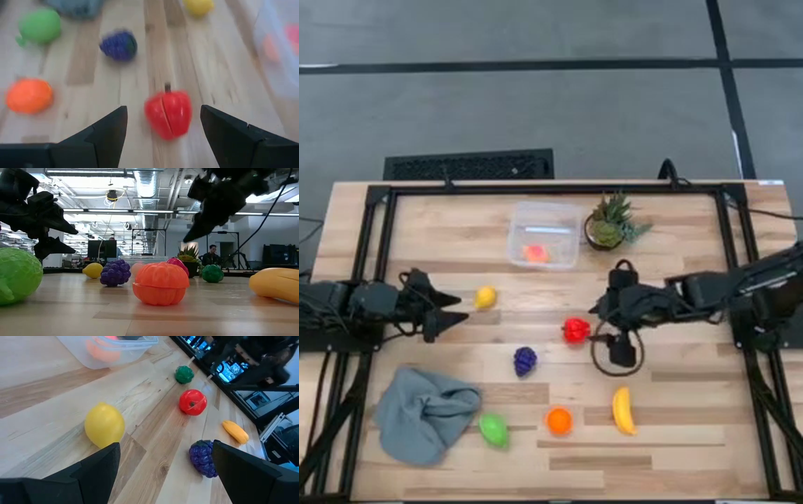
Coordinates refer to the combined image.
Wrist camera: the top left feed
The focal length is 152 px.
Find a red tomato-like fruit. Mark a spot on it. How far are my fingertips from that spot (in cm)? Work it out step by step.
Where the fingertips would meet: at (164, 110), depth ~ 10.9 cm
Red tomato-like fruit: at (168, 113), depth ~ 16.5 cm
Forward = object depth - fingertip depth = 16.5 - 10.9 = 5.6 cm
Right of the fingertips ~ 1.0 cm
Down from the fingertips ~ 1.3 cm
Distance = sqrt(forward**2 + right**2 + down**2) = sqrt(5.6**2 + 1.0**2 + 1.3**2) = 5.8 cm
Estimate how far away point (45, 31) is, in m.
0.263
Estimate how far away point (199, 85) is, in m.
0.234
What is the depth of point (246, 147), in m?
0.062
